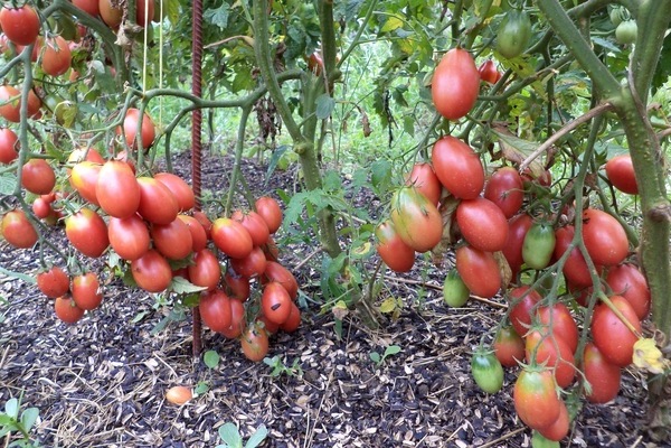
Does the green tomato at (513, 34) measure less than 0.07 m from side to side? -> Yes.
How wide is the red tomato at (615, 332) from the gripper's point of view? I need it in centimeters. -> 4.8 cm.
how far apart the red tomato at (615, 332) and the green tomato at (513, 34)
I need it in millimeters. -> 312 mm.
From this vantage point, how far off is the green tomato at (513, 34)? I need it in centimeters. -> 82.1 cm.
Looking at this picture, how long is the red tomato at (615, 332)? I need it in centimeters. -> 7.0 cm.
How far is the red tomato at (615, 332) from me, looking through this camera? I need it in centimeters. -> 82.9 cm.
